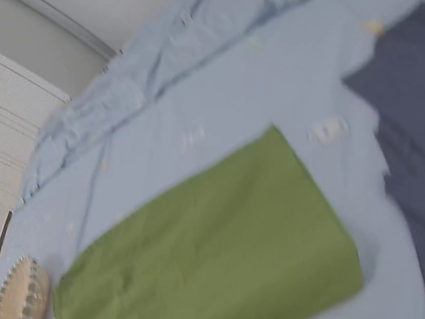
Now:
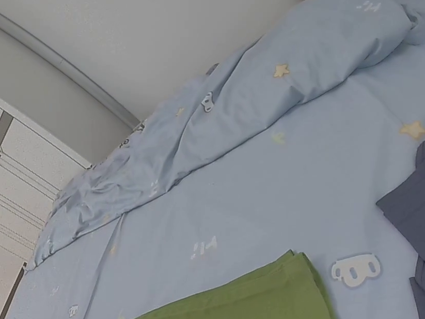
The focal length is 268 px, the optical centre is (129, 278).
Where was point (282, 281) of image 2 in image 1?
[264, 148]
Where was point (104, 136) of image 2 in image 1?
[82, 70]
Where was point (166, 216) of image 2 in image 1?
[152, 123]
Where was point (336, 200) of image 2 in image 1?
[308, 83]
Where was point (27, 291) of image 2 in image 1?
[18, 228]
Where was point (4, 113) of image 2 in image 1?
out of view
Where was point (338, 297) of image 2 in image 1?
[314, 154]
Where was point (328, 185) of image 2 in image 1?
[300, 73]
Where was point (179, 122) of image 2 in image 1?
[159, 39]
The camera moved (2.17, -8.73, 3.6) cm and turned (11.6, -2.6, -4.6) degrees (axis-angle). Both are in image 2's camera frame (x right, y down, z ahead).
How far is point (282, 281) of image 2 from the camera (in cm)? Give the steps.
Match in image 1: (264, 148)
Lens distortion: too large to triangulate
Depth by eye ≈ 27.1 cm
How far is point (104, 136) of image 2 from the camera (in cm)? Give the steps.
Match in image 1: (82, 70)
Lens distortion: too large to triangulate
Depth by eye ≈ 143.5 cm
